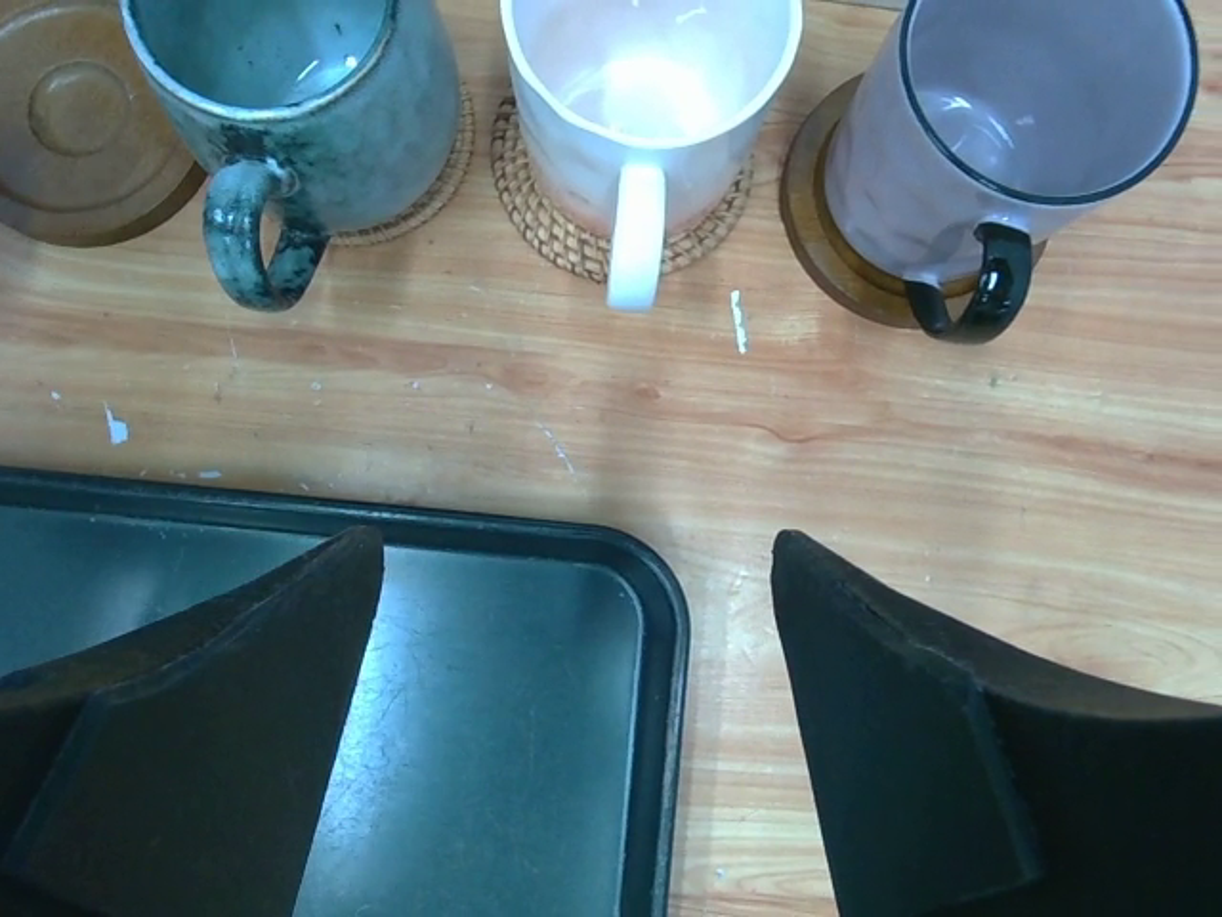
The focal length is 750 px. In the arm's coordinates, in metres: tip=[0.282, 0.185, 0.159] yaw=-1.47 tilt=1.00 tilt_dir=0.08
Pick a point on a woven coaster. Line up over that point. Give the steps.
Woven coaster: at (569, 247)
Where the gripper would land: (580, 550)
Gap right in the picture: about -0.005 m
Gap up in the picture: about 0.120 m
Picture right, in the arm's axes = (cos(yaw), sin(yaw)) = (cos(-1.47), sin(-1.47)) = (0.101, -0.995)
Picture up, in the arm's axes = (-sin(yaw), cos(yaw)) = (0.995, 0.101)
Move = gap right * picture right + gap up * picture up = -0.005 * (0.101, -0.995) + 0.120 * (0.995, 0.101) = (0.119, 0.017) m
New position = tip + move = (0.282, 0.185) + (0.119, 0.017) = (0.401, 0.202) m
Distance to move = sqrt(0.119^2 + 0.017^2) = 0.120 m
Lined up before moving (within 0.02 m)? 0.120 >= 0.02, so no
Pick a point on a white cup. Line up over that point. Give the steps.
White cup: at (642, 94)
Where the gripper would land: (580, 550)
Gap right in the picture: about 0.025 m
Gap up in the picture: about 0.184 m
Picture right, in the arm's axes = (cos(yaw), sin(yaw)) = (cos(-1.47), sin(-1.47)) = (0.101, -0.995)
Picture up, in the arm's axes = (-sin(yaw), cos(yaw)) = (0.995, 0.101)
Move = gap right * picture right + gap up * picture up = 0.025 * (0.101, -0.995) + 0.184 * (0.995, 0.101) = (0.186, -0.006) m
New position = tip + move = (0.282, 0.185) + (0.186, -0.006) = (0.468, 0.179) m
Distance to move = sqrt(0.186^2 + (-0.006)^2) = 0.186 m
Lined up before moving (within 0.02 m)? 0.186 >= 0.02, so no
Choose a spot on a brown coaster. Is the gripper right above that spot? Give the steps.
Brown coaster: at (867, 291)
Where the gripper would land: (580, 550)
Gap right in the picture: about 0.113 m
Gap up in the picture: about 0.101 m
Picture right, in the arm's axes = (cos(yaw), sin(yaw)) = (cos(-1.47), sin(-1.47)) = (0.101, -0.995)
Picture up, in the arm's axes = (-sin(yaw), cos(yaw)) = (0.995, 0.101)
Move = gap right * picture right + gap up * picture up = 0.113 * (0.101, -0.995) + 0.101 * (0.995, 0.101) = (0.112, -0.102) m
New position = tip + move = (0.282, 0.185) + (0.112, -0.102) = (0.394, 0.083) m
Distance to move = sqrt(0.112^2 + (-0.102)^2) = 0.151 m
Lined up (within 0.02 m)? 0.151 >= 0.02, so no
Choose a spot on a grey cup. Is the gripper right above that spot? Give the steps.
Grey cup: at (316, 106)
Where the gripper would land: (580, 550)
Gap right in the picture: about -0.075 m
Gap up in the picture: about 0.125 m
Picture right, in the arm's axes = (cos(yaw), sin(yaw)) = (cos(-1.47), sin(-1.47)) = (0.101, -0.995)
Picture up, in the arm's axes = (-sin(yaw), cos(yaw)) = (0.995, 0.101)
Move = gap right * picture right + gap up * picture up = -0.075 * (0.101, -0.995) + 0.125 * (0.995, 0.101) = (0.117, 0.087) m
New position = tip + move = (0.282, 0.185) + (0.117, 0.087) = (0.399, 0.272) m
Distance to move = sqrt(0.117^2 + 0.087^2) = 0.146 m
Lined up (within 0.02 m)? 0.146 >= 0.02, so no
